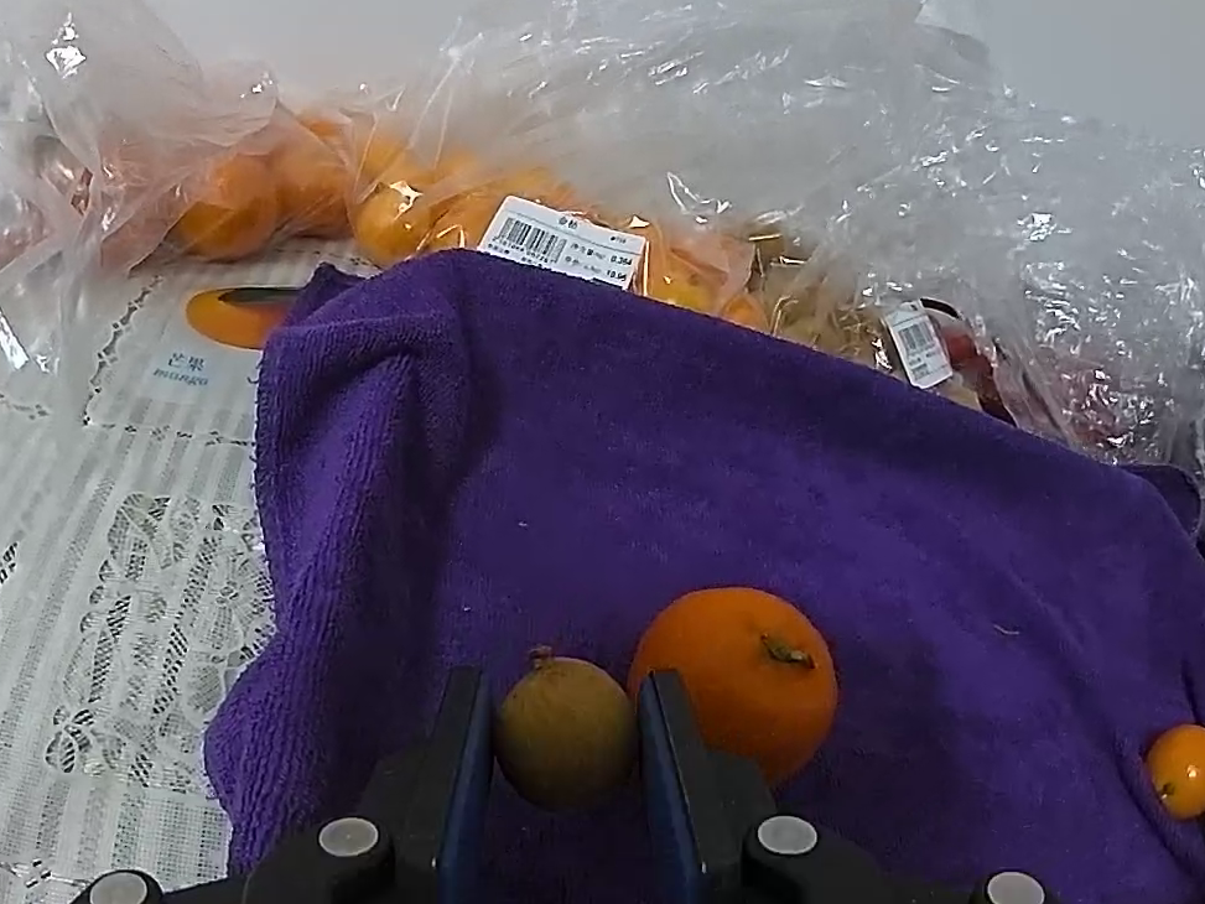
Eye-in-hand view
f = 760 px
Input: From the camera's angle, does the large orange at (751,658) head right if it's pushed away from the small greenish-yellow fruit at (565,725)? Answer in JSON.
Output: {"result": "yes"}
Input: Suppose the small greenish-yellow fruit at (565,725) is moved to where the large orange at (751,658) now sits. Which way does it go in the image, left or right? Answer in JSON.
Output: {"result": "right"}
